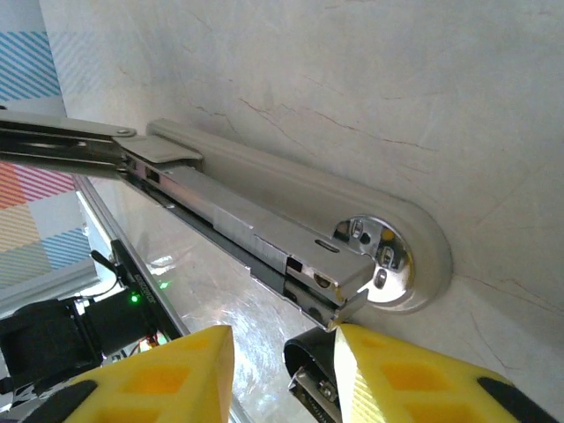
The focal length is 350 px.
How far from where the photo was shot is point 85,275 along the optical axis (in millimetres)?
721

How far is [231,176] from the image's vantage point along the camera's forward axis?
0.465 ft

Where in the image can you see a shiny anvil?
(378, 260)

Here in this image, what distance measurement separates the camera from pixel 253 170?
0.432ft

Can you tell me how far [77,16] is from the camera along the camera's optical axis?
286 mm

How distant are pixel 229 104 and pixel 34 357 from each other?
318 millimetres

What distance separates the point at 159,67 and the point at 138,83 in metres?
0.040

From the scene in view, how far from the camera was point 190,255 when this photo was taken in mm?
259

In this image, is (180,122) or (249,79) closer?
(249,79)

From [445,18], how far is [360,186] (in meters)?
0.050

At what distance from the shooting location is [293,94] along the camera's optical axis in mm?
123

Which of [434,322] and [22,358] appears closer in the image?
[434,322]

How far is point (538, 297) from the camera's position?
8.2 centimetres

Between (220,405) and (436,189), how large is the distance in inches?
3.00

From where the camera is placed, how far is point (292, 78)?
121mm

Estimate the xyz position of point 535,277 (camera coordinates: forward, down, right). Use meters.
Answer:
(0.081, 0.015, 0.061)

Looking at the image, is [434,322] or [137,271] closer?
[434,322]

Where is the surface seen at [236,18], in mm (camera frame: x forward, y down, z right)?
(133, -76, -16)
